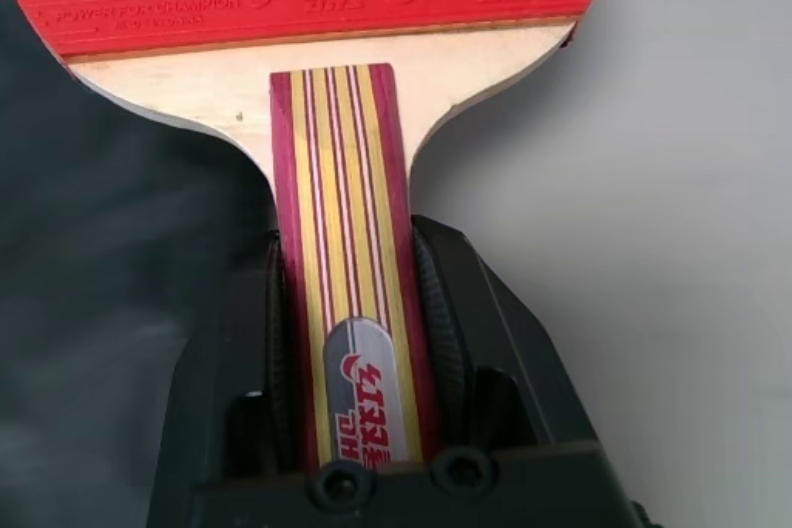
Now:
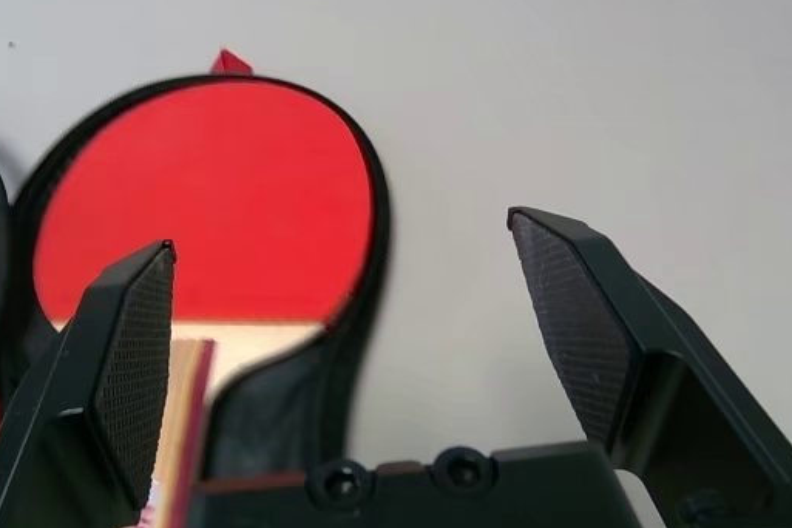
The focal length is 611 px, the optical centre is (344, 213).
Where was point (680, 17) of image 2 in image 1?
out of view
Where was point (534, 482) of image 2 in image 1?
on the gripper
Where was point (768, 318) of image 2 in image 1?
[771, 11]
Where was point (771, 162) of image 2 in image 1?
out of view
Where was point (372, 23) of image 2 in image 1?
out of view
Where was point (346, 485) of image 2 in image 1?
on the gripper
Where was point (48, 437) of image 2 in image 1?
on the gripper
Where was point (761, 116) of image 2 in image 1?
out of view
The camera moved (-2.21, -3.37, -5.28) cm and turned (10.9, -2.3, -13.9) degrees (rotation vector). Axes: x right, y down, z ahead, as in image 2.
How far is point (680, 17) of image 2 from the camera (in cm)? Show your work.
Match in image 1: out of view, so can't triangulate
Estimated depth ≈ 31.4 cm
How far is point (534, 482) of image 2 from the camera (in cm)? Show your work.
Match in image 1: it moves with the camera, so can't triangulate
Estimated depth ≈ 6.3 cm
